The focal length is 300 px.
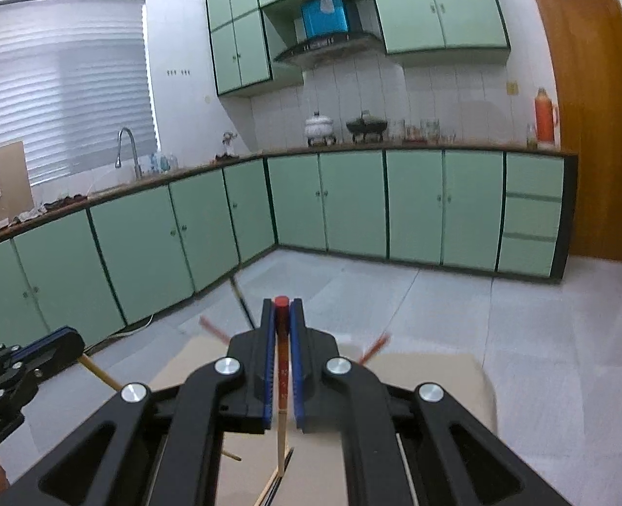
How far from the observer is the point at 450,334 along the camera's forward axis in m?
1.248

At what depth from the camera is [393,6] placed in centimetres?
130.6

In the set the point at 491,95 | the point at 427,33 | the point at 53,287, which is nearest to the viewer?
the point at 53,287

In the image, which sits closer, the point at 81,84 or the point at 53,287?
the point at 53,287

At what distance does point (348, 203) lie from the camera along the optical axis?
1.960 meters

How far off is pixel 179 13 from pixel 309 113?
150.2cm

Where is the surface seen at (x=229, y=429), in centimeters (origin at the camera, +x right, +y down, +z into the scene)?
(-2.0, 4.7, 6.8)

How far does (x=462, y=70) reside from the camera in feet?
5.311

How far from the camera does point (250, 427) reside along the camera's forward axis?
6.7 centimetres

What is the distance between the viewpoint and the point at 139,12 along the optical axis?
1.464 metres

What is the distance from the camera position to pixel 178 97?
198.3cm

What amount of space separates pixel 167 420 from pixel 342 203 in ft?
6.491

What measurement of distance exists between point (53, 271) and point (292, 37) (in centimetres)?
247.3

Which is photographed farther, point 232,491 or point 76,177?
point 76,177

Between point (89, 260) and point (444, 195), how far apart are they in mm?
1947

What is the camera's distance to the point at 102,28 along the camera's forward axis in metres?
1.274

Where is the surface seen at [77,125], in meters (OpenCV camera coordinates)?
(-1.500, -0.815, 1.364)

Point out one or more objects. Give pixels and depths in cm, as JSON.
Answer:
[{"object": "beige table", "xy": [424, 375], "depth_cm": 45.1}]
